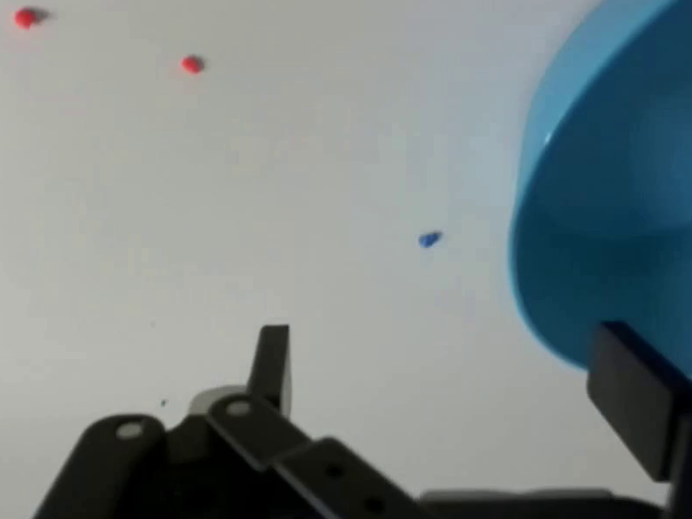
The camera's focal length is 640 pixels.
### I'm wondering how far point 572,413 is from point 382,497. Use centimetres. Number only.
35.4

### Is point 235,211 less than 10 cm out from the lens?
no

### Straight-line distance, point 235,211 to point 65,3? Use centimetres. Number only.
9.6

### Depth estimate for point 65,3, please. Use centimetres. Number only.
19.8

### What's the depth to point 572,413? Use centimetres. Number only.
40.6

